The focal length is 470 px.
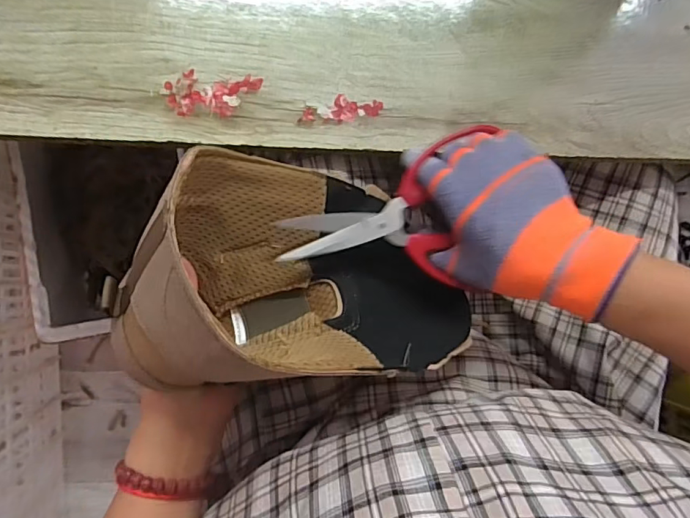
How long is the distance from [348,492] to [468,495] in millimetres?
53

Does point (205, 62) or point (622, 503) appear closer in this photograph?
point (622, 503)

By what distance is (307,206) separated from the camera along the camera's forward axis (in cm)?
34.6

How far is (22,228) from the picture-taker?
68.7 centimetres

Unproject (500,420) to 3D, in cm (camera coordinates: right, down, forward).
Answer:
(8.2, 8.5, 25.2)

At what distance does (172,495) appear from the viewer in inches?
11.79

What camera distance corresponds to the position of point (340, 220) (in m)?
0.351

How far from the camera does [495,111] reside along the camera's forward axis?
15.41 inches

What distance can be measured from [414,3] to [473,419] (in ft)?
1.058

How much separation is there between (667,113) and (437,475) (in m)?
0.375

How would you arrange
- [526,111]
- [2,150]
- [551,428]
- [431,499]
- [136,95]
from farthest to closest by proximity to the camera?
1. [2,150]
2. [526,111]
3. [136,95]
4. [551,428]
5. [431,499]

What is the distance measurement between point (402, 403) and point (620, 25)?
0.368m

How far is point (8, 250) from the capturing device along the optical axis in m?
0.657

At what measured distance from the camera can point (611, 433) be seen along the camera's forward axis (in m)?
0.256

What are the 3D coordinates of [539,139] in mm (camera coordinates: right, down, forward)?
(160, -98, 390)

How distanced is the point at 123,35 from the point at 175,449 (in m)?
0.303

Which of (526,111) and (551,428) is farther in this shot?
(526,111)

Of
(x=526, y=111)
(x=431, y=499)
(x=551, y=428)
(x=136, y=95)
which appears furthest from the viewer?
(x=526, y=111)

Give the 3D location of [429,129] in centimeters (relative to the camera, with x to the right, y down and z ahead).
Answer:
(6.8, -10.4, 38.1)

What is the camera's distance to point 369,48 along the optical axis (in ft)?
1.248

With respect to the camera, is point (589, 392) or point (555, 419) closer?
point (555, 419)

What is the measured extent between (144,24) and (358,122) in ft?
0.585

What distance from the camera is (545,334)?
42.6cm
